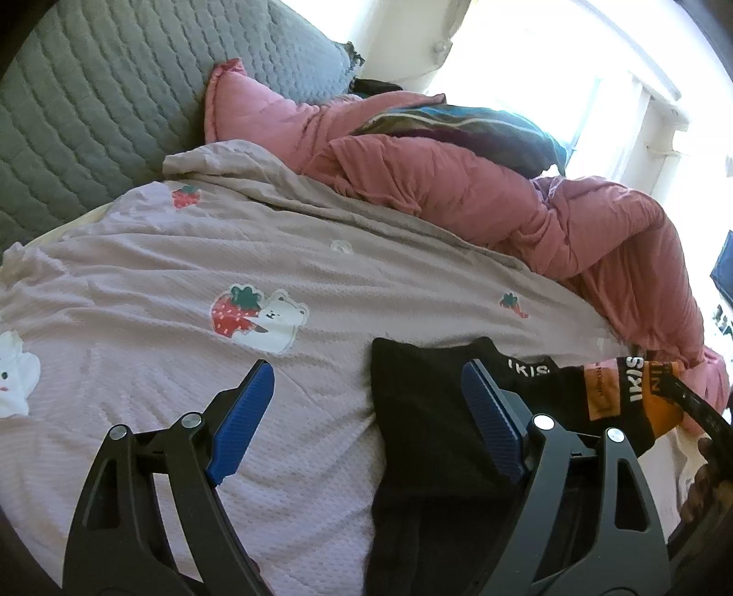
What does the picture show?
A two-jawed gripper is over a bed with a pale printed sheet, a black garment with orange patches, and a bunched pink duvet near a bright window.

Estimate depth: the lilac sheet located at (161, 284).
Around 22.8 centimeters

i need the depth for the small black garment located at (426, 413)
Around 22.1 centimeters

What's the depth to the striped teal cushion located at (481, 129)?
Around 50.6 centimeters

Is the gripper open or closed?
It is open.

